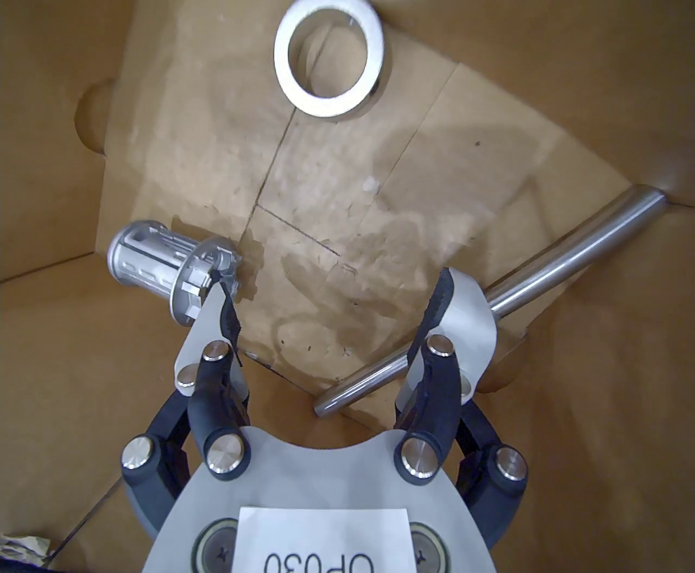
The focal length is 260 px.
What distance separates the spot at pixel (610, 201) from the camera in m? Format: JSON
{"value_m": 0.436}
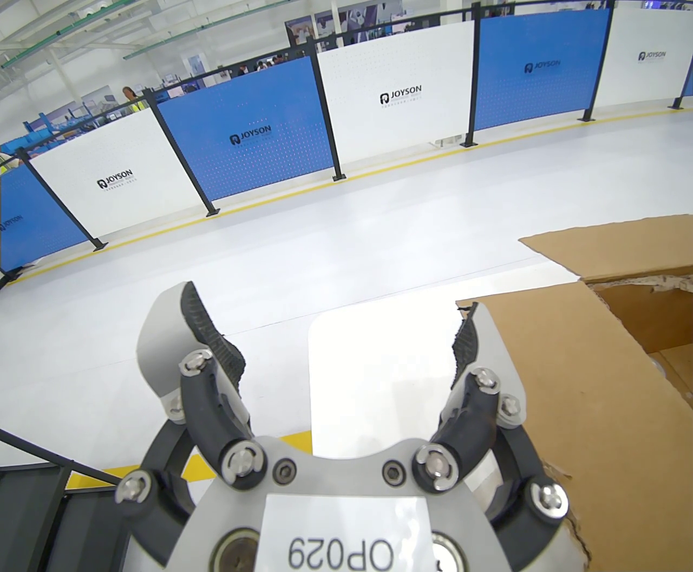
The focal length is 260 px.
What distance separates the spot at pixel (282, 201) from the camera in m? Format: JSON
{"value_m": 2.610}
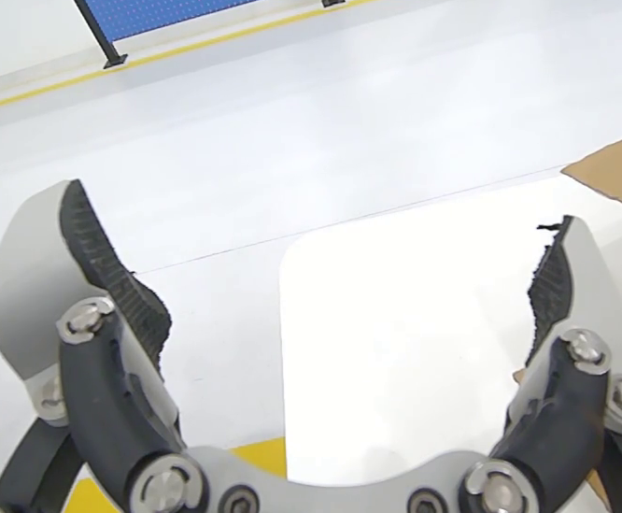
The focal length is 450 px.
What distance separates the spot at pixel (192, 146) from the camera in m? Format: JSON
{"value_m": 1.860}
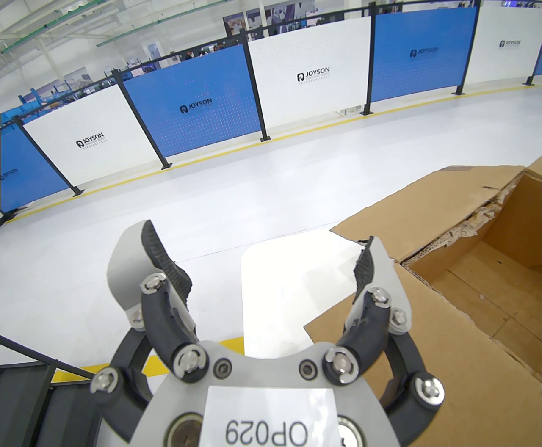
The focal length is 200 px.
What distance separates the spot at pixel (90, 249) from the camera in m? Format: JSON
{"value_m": 1.703}
